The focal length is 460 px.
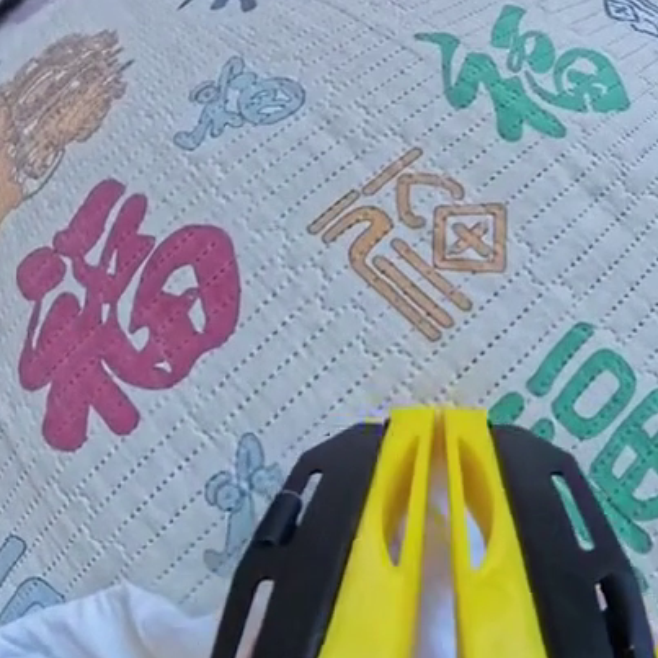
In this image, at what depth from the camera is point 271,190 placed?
204mm

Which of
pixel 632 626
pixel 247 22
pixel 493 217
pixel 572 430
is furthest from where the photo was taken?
pixel 247 22

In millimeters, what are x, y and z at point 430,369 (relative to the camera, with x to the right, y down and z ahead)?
(38, 15, 167)

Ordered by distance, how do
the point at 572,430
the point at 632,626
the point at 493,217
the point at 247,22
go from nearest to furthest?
the point at 632,626
the point at 572,430
the point at 493,217
the point at 247,22

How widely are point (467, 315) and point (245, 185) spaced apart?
0.379 ft

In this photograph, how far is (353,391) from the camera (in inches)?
6.69

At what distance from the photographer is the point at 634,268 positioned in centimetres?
16.6

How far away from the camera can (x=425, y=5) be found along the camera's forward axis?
0.233m

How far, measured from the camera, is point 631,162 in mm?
181

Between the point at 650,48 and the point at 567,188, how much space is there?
5.60 inches

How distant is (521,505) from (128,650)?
0.540 feet

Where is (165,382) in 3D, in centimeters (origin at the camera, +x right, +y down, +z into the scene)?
(-6.7, 2.0, 18.4)

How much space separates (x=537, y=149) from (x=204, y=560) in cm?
22.5

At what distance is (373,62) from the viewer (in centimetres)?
22.1

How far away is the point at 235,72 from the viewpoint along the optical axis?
9.24 inches

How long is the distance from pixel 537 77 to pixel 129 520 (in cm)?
27.9

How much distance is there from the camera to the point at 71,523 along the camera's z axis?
172mm

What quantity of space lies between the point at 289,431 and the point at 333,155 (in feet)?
0.401

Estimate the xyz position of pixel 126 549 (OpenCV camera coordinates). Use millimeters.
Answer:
(-86, 83, 165)

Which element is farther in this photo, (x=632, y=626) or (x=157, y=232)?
(x=157, y=232)

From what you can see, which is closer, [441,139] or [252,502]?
[252,502]

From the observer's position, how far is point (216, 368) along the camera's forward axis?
0.182 m

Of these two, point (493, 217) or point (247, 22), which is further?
point (247, 22)
